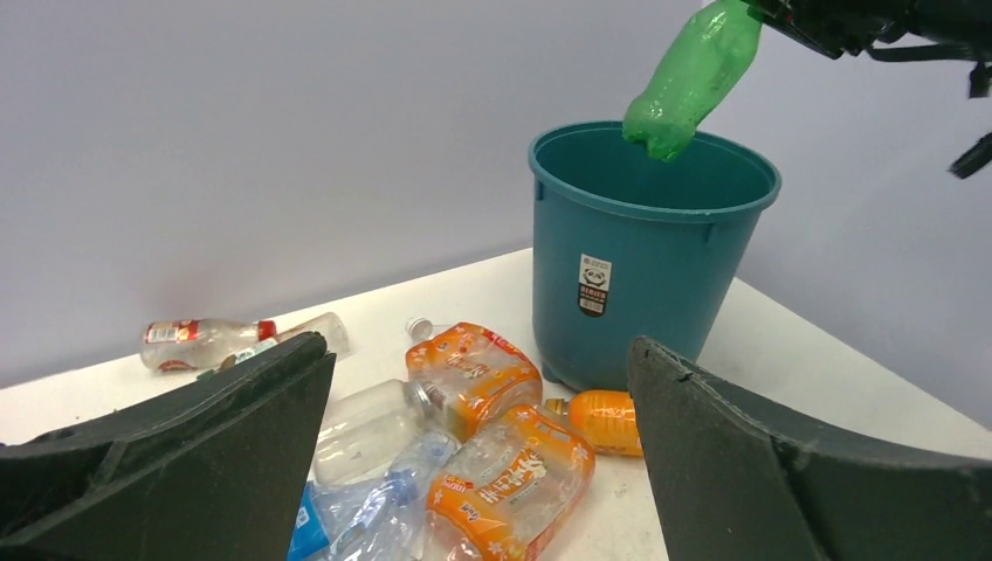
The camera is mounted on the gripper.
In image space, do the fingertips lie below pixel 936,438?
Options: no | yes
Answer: no
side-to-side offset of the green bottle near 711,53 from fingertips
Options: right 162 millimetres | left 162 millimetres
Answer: right 162 millimetres
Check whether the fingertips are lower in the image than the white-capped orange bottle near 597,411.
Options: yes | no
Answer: no
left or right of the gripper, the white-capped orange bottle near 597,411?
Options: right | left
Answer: right
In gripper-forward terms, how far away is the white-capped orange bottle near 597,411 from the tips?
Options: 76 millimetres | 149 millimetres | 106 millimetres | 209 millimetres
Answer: 149 millimetres
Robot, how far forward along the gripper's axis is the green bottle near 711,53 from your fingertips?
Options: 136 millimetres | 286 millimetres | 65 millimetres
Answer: 286 millimetres
